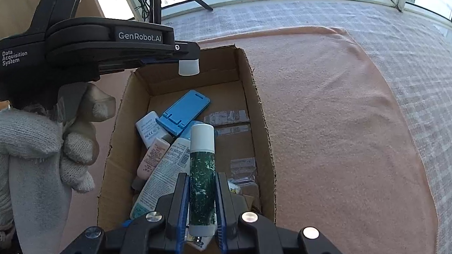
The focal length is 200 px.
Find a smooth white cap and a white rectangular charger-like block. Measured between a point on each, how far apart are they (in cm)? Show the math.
Smooth white cap: at (202, 138), depth ≈ 12.4 cm
White rectangular charger-like block: at (148, 129), depth ≈ 25.9 cm
Offset across the image ≈ 7.0 cm
Depth offset = 25.9 - 12.4 = 13.5 cm
Total distance = sqrt(offset across the image^2 + depth offset^2) = sqrt(7.0^2 + 13.5^2) = 15.2 cm
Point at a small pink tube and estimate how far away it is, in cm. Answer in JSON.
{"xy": [152, 158], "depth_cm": 23.0}
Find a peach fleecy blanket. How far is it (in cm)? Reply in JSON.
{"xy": [346, 113], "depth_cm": 22.7}
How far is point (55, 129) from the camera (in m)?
0.10
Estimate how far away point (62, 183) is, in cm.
10.9
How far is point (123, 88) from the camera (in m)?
0.38
